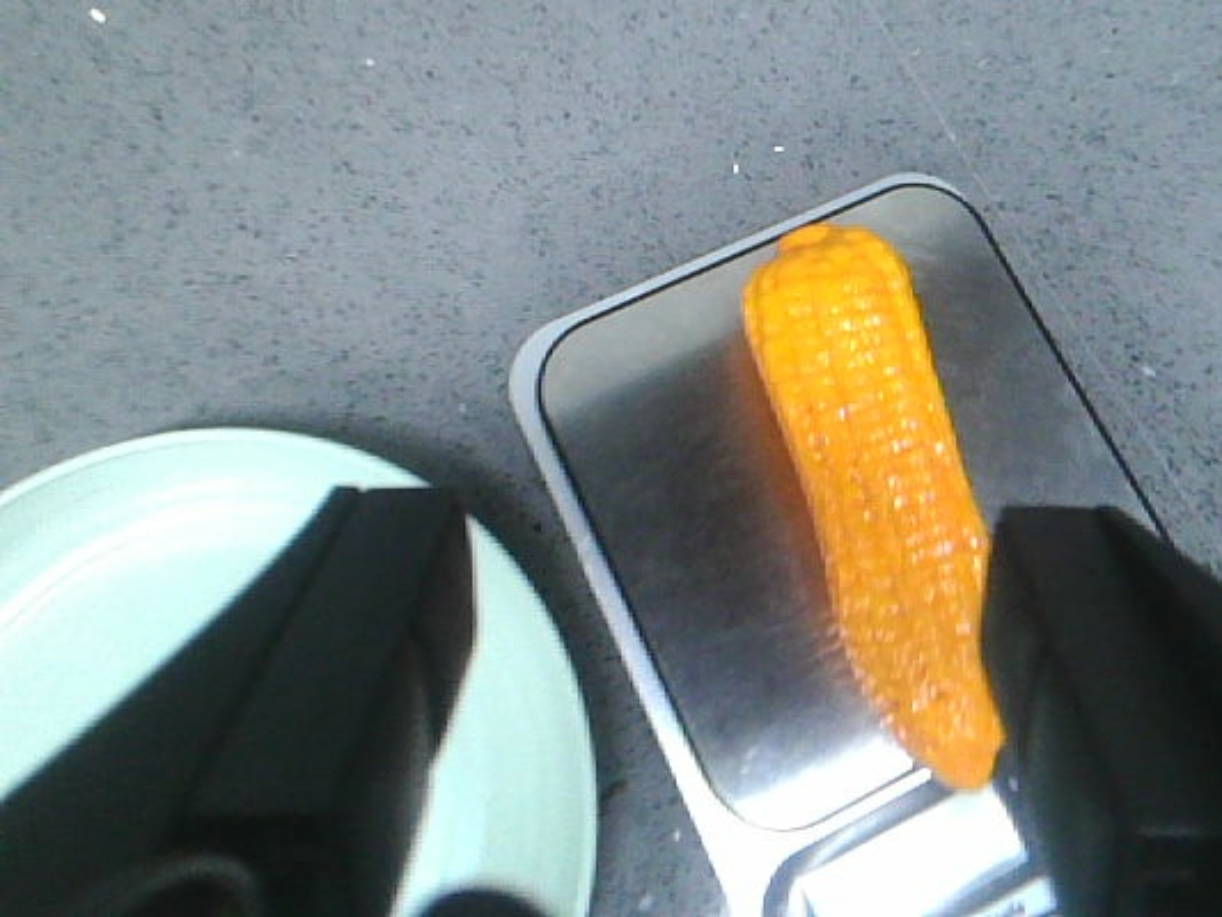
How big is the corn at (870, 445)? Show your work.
Physical size ≈ 13.8 cm
Opposite edges: (803, 227), (975, 785)
Apparent size = √((975 - 803)² + (785 - 227)²) = 584 px
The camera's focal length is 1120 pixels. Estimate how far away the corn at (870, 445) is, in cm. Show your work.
Depth = focal length × physical size / apparent size = 1120 × 13.8 / 584 = 26.5 cm
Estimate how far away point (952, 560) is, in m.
0.26
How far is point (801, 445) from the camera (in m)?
0.27
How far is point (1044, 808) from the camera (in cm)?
9.2
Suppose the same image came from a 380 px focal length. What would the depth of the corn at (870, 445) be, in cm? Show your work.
Depth = focal length × physical size / apparent size = 380 × 13.8 / 584 = 9.0 cm
